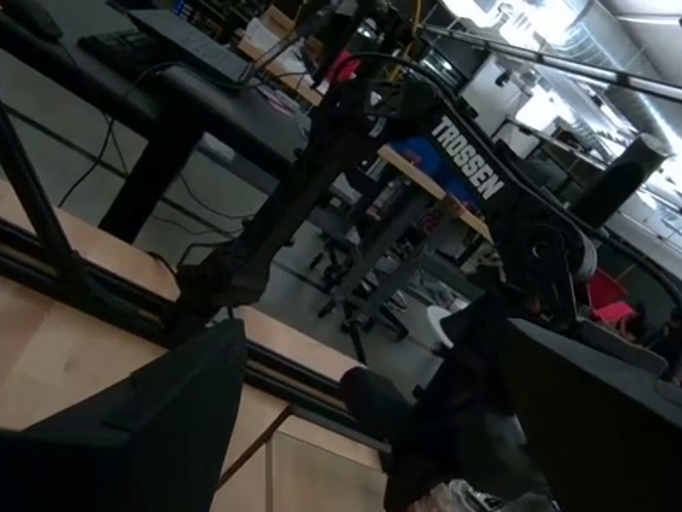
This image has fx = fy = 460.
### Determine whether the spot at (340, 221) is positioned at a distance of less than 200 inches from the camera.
Yes

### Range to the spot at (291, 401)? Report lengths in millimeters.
689 millimeters

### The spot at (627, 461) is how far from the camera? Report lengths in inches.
2.7 inches

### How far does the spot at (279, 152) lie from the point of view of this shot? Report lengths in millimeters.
926 millimeters

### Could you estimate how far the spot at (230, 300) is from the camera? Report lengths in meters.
0.585 meters

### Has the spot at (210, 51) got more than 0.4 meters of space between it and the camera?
Yes

